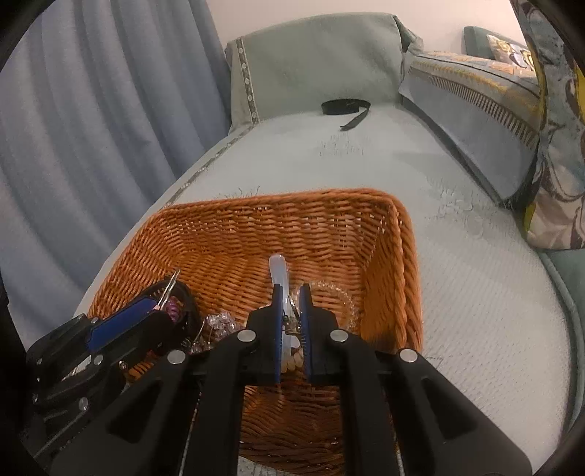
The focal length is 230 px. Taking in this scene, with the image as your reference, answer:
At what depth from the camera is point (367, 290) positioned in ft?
0.550

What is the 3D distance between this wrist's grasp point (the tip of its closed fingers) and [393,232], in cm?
7.9

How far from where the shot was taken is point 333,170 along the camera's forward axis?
358 millimetres

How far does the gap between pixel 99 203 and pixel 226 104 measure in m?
0.768

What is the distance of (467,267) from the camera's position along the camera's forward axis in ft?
0.567

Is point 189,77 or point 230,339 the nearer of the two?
point 230,339

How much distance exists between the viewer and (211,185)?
43.8 centimetres

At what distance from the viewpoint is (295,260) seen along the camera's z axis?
214mm

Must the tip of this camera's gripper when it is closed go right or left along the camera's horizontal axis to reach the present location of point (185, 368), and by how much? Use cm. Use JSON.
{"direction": "left", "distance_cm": 3.5}

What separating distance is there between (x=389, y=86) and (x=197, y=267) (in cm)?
90.7

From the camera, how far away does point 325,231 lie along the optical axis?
0.197 meters

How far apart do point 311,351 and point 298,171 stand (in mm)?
346

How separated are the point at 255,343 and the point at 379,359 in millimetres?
45

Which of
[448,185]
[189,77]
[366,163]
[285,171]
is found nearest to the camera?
[448,185]

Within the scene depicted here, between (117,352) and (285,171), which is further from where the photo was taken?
(285,171)

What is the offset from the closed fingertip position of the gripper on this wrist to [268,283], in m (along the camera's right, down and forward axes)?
(-0.022, 0.004, 0.069)

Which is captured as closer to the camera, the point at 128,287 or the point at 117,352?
the point at 117,352

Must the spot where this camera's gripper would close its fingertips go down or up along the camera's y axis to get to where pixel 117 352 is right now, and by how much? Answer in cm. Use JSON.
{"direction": "down", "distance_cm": 1.9}

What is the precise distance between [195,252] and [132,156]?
527 mm

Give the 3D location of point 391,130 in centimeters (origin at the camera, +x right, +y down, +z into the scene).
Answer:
(24.5, -26.5, 47.2)

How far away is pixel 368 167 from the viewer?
345 mm

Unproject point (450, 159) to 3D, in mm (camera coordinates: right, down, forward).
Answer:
(309, -151, 336)

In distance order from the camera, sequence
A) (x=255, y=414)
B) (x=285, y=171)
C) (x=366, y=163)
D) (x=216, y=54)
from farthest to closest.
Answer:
(x=216, y=54)
(x=285, y=171)
(x=366, y=163)
(x=255, y=414)

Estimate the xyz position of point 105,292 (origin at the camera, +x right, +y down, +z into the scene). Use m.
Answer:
(-0.204, 0.059, 0.180)

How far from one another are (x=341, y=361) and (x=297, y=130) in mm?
638

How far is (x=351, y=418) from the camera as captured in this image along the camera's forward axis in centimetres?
4.3

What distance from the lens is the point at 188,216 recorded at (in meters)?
0.245
